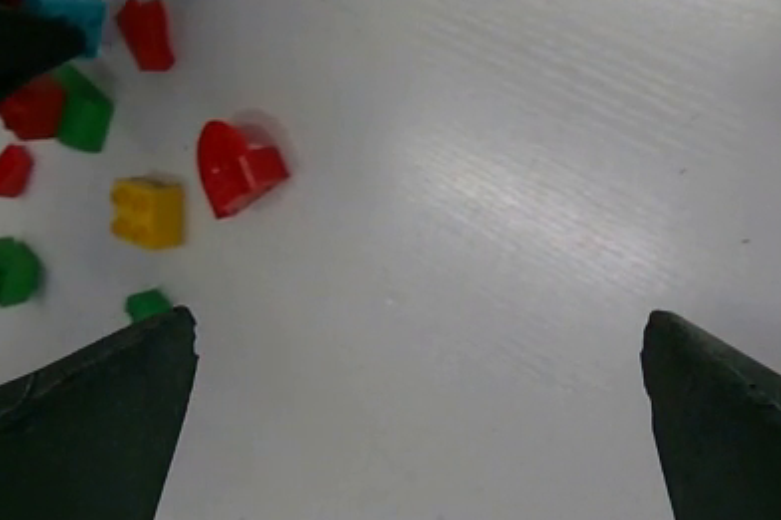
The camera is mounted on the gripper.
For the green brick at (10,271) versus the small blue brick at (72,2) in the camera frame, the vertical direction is down.
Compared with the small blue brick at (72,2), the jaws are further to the right in the image.
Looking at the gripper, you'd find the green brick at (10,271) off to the left in this shot.
